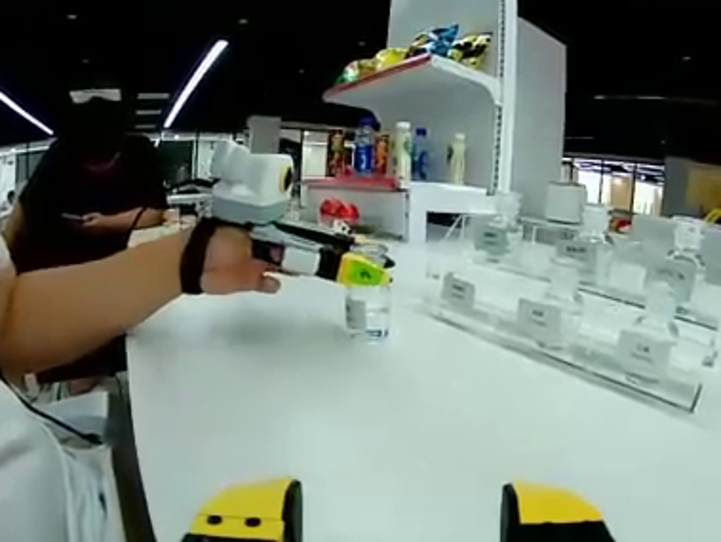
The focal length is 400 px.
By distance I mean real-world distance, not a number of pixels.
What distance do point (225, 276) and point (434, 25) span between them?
145.8 cm

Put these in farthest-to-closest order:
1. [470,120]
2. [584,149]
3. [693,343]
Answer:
[584,149] → [470,120] → [693,343]

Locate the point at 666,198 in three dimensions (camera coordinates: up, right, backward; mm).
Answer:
(1060, 4087, -4209)

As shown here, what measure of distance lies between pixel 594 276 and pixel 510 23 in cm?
117.7

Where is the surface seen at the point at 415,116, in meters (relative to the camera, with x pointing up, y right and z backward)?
(0.590, 0.199, -1.441)

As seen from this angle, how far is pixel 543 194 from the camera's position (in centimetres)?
315.1

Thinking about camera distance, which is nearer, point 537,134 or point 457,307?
point 457,307

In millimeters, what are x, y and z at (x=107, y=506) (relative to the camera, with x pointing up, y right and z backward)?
(-171, -198, -219)

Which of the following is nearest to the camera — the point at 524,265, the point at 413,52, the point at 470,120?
the point at 524,265

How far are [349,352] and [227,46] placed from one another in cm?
503.1

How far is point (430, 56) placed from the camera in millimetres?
998

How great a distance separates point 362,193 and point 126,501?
1.09m

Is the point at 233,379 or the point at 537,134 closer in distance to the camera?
the point at 233,379

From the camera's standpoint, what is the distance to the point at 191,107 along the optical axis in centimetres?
585.2

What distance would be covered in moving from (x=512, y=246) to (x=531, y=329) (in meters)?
0.12

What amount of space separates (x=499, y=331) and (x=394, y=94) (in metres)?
1.19

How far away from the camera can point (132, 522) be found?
212 millimetres

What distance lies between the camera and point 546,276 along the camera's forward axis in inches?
15.34

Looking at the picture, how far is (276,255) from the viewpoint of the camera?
1.185 feet

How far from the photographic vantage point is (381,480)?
196 millimetres

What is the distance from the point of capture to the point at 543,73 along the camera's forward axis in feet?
9.76

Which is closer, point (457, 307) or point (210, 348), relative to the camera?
point (210, 348)

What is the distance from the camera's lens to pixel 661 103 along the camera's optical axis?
382.0cm
